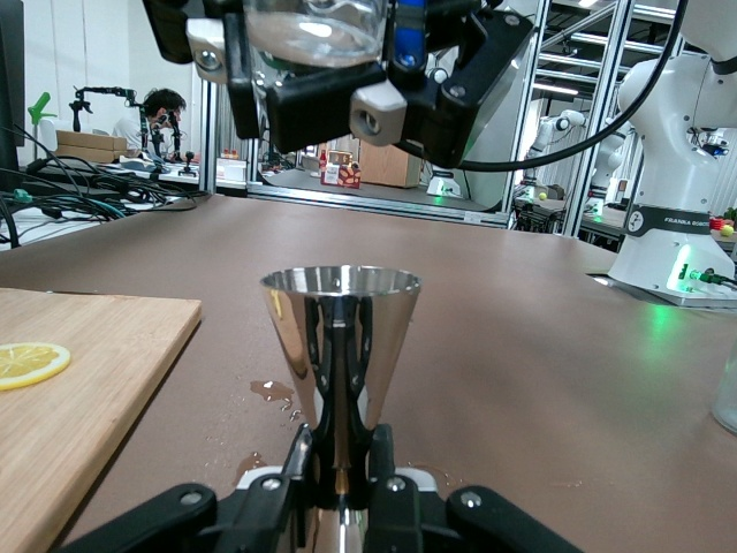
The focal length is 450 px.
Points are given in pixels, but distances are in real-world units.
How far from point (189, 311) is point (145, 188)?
0.884 m

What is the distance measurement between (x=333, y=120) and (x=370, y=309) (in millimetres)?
118

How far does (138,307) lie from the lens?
392 mm

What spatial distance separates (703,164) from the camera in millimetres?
724

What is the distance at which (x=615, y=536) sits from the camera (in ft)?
0.741

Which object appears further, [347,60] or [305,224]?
[305,224]

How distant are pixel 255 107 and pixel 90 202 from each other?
0.830 m

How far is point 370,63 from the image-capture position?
191mm

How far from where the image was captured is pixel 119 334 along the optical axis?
0.335 meters

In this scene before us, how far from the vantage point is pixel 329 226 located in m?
1.103

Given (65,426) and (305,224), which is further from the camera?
(305,224)

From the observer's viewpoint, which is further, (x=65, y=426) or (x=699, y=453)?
(x=699, y=453)

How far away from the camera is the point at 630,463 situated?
28.9 centimetres

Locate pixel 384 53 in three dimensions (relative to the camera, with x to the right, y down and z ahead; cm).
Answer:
(0.5, -10.0, 19.4)

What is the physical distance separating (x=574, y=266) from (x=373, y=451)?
952 millimetres

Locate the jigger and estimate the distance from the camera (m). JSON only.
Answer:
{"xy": [340, 332], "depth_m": 0.111}

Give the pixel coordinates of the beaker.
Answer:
(313, 28)

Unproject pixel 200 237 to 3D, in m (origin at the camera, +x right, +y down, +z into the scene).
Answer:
(-0.301, -0.077, 0.782)

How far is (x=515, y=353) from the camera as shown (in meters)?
0.449
